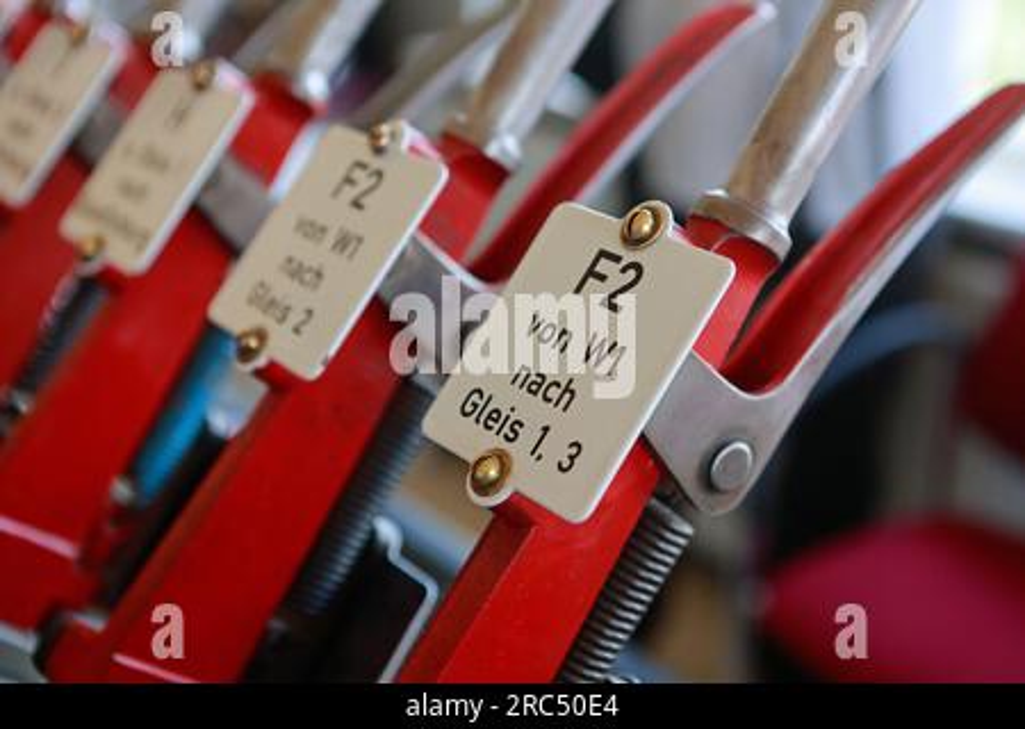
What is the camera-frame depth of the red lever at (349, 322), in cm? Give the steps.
Edges: (603, 0), (109, 681)
Real span across the line of sight ≈ 31.2 cm
Span in the image = √((603 - 109)² + (681 - 0)²) = 841 px
Focal length ≈ 1360 px
Depth = focal length × real span / span in the image = 1360 × 31.2 / 841 = 50.5 cm
